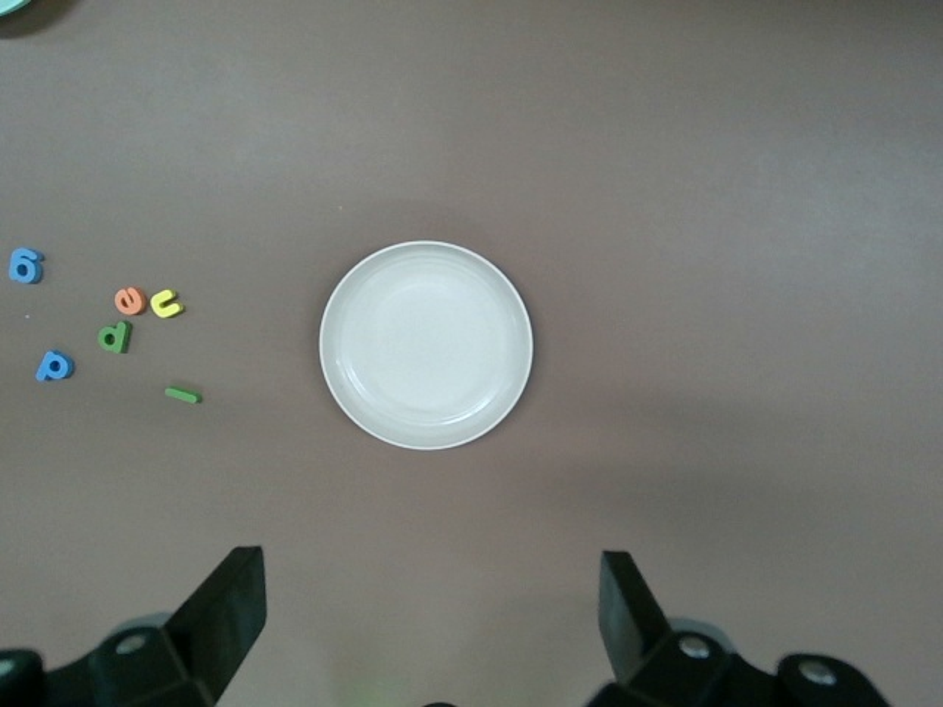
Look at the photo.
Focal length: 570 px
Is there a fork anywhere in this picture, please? No, there is no fork in view.
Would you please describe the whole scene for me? A round white plate sits on a plain greyish-brown surface, with a few small colourful pieces, mostly shaped like letters or numbers, scattered to its left. Black gripper fingers reach in from the bottom edge, and part of a pale green object shows in the top left corner.
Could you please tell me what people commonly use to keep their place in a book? A bookmark.
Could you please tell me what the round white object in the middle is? It is an empty white plate.
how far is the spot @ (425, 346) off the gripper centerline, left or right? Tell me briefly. 1.3 inches left or so.
